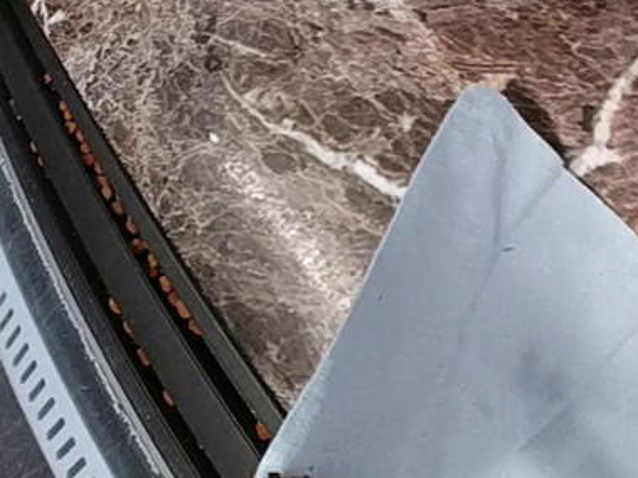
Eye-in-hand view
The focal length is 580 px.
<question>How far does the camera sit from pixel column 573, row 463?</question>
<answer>15.4 centimeters.</answer>
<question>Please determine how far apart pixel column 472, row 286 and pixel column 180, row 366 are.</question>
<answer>11.7 centimeters.</answer>
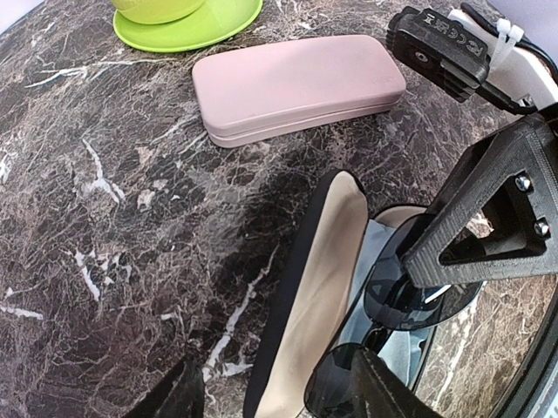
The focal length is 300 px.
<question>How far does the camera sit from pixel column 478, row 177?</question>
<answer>9.9 centimeters.</answer>
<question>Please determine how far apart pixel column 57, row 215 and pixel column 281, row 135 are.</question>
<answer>18.4 centimeters.</answer>
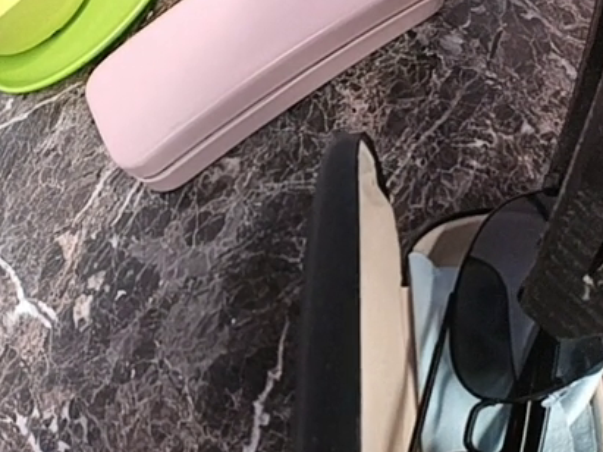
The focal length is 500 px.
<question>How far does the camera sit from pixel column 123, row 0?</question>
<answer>26.6 centimeters.</answer>
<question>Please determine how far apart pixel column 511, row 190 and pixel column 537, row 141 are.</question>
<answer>2.4 centimeters.</answer>
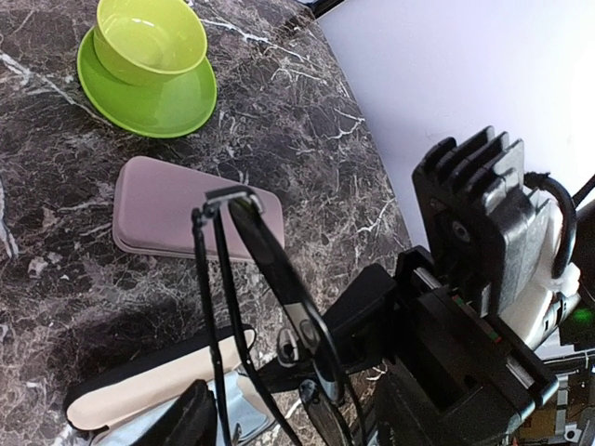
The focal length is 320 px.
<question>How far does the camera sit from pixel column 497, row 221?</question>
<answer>5.8 centimeters.</answer>
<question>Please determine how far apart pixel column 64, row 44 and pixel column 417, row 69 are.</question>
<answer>64.5 centimeters.</answer>
